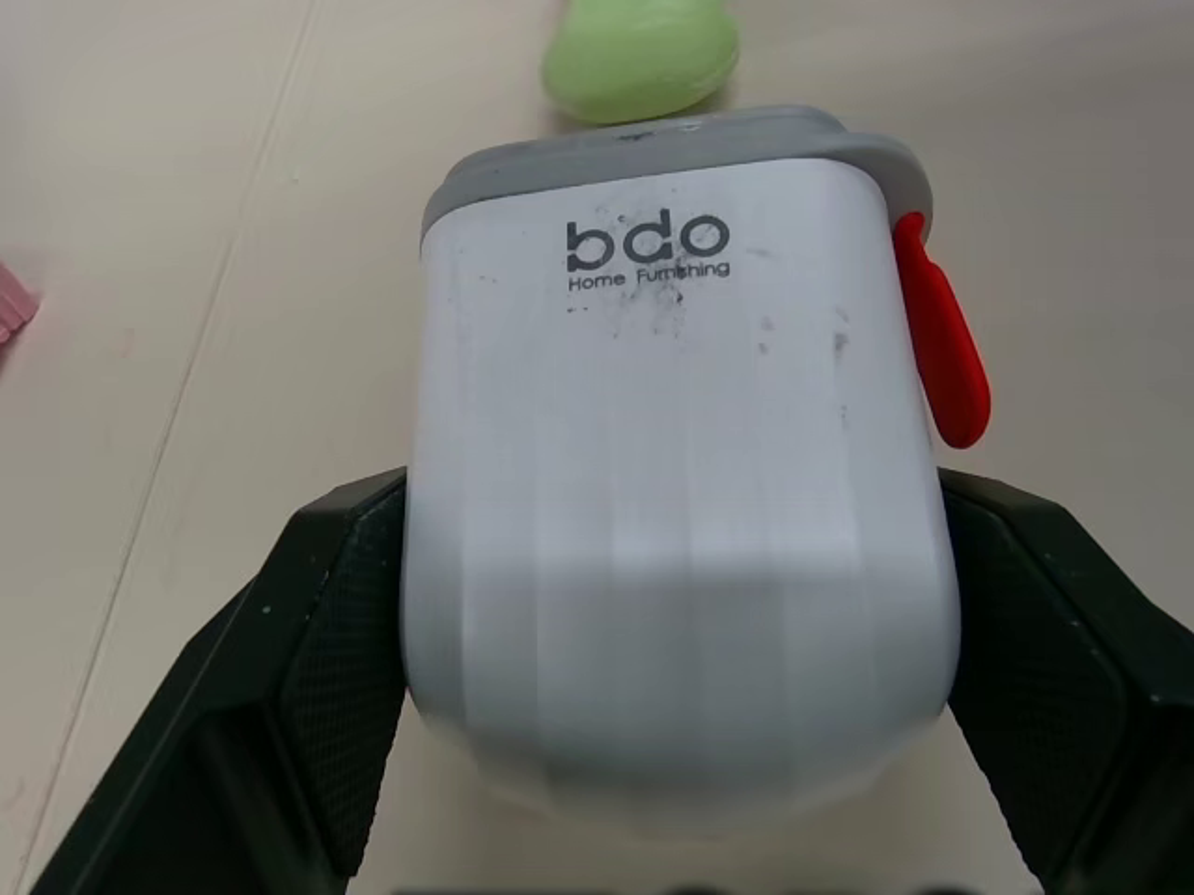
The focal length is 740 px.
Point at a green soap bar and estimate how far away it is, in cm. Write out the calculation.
Position in the image: (627, 60)
Endpoints: (543, 62), (735, 62)
Size in the image = 735 - 543 = 192 px
True size: about 4.5 cm
Distance = focal length * true size / size in the image = 740 * 4.5 / 192 = 17.3 cm
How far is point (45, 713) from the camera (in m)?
0.144
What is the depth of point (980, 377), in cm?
9.4
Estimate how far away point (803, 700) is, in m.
0.067
